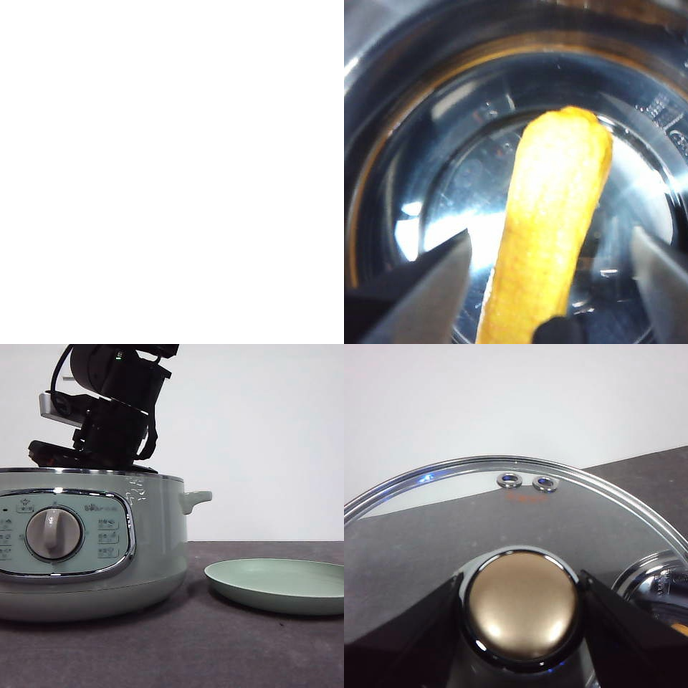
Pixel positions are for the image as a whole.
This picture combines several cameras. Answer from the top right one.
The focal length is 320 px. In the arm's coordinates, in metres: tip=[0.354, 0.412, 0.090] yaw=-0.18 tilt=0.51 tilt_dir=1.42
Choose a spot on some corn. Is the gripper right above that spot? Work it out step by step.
Corn: pixel (556, 237)
Where the gripper would land: (553, 233)
Error right in the image: about 0.001 m
Error up in the image: about 0.000 m
Image right, in the arm's axes = (cos(yaw), sin(yaw)) = (cos(-0.18), sin(-0.18)) = (0.984, -0.179)
Image up, in the arm's axes = (-sin(yaw), cos(yaw)) = (0.179, 0.984)
Move = error right * image right + error up * image up = 0.001 * (0.984, -0.179) + 0.000 * (0.179, 0.984) = (0.001, 0.000) m
New position = tip + move = (0.354, 0.412) + (0.001, 0.000) = (0.355, 0.412) m
Distance to move = sqrt(0.001^2 + 0.000^2) = 0.001 m
Lined up (within 0.02 m)? 0.001 < 0.02, so yes
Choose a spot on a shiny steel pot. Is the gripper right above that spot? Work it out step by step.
Shiny steel pot: pixel (390, 86)
Where the gripper would land: (553, 233)
Error right in the image: about -0.065 m
Error up in the image: about 0.057 m
Image right, in the arm's axes = (cos(yaw), sin(yaw)) = (cos(-0.18), sin(-0.18)) = (0.984, -0.179)
Image up, in the arm's axes = (-sin(yaw), cos(yaw)) = (0.179, 0.984)
Move = error right * image right + error up * image up = -0.065 * (0.984, -0.179) + 0.057 * (0.179, 0.984) = (-0.054, 0.068) m
New position = tip + move = (0.354, 0.412) + (-0.054, 0.068) = (0.300, 0.480) m
Distance to move = sqrt((-0.054)^2 + 0.068^2) = 0.087 m
Lined up (within 0.02 m)? 0.087 >= 0.02, so no
